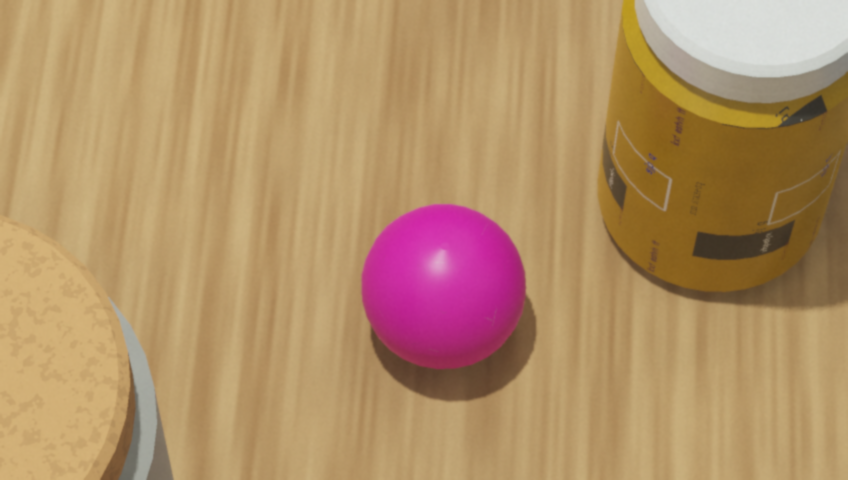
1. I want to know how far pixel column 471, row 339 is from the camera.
~23.5in
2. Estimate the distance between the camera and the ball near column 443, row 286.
~23.2in
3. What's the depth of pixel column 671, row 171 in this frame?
~23.0in
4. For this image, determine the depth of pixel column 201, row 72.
~26.3in
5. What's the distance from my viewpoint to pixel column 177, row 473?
~24.0in
